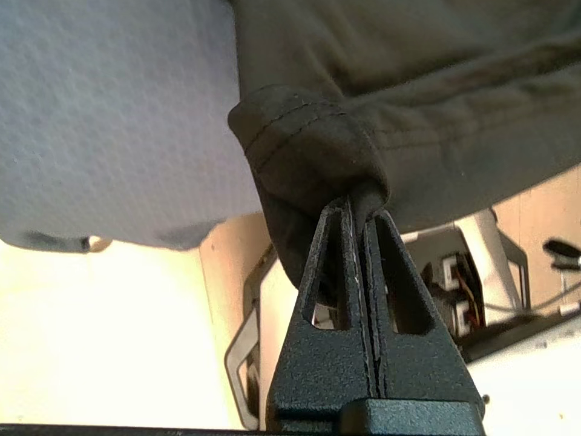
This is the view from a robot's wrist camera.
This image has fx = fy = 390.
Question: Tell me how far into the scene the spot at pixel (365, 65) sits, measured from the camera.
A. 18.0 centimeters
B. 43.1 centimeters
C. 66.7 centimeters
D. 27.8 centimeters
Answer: A.

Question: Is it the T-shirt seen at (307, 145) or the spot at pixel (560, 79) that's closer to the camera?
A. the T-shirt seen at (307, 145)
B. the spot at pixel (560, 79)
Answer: A.

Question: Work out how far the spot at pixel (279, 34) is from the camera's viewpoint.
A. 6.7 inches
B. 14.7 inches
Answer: A.

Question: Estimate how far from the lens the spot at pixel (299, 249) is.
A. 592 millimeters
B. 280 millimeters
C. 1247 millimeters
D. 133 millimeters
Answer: D.

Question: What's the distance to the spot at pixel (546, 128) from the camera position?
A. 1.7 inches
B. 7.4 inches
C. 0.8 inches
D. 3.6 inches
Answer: B.

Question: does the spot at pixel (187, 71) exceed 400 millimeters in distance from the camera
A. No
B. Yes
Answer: A.

